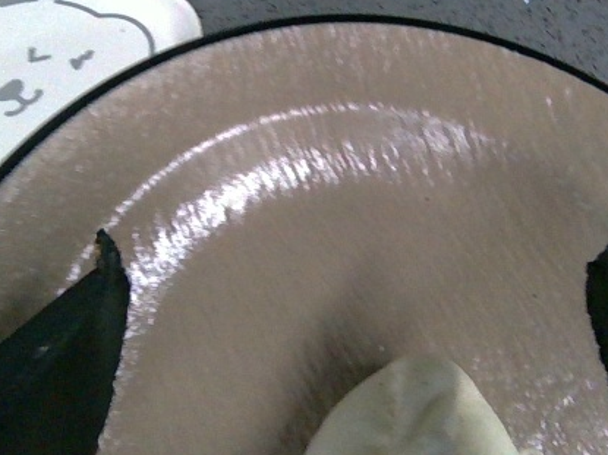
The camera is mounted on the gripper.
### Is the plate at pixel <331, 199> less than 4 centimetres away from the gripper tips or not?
No.

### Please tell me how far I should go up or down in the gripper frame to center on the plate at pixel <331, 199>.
Down by 2.6 centimetres.

